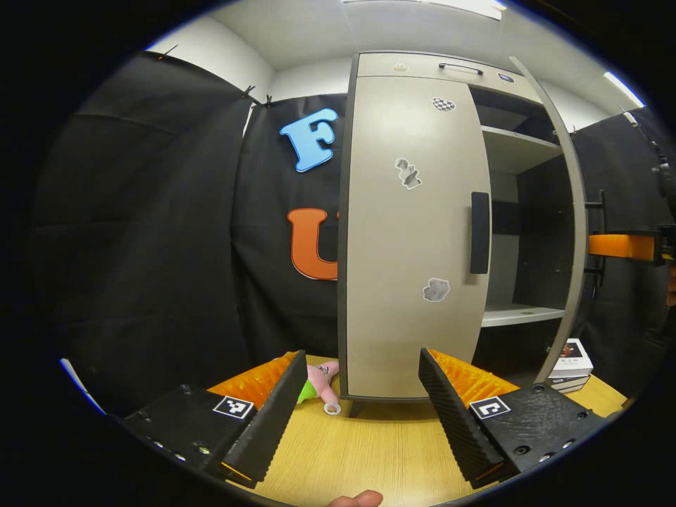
- Quick one: depth of the spot at column 277, row 395? (Unit: metres) Digits only.
= 0.086
- The spot at column 401, row 101 and the spot at column 294, row 301: which is further from the camera?
= spot at column 294, row 301
- Which of the spot at column 194, row 236 and the spot at column 295, row 284 is at the front, depth-wise?
= spot at column 194, row 236
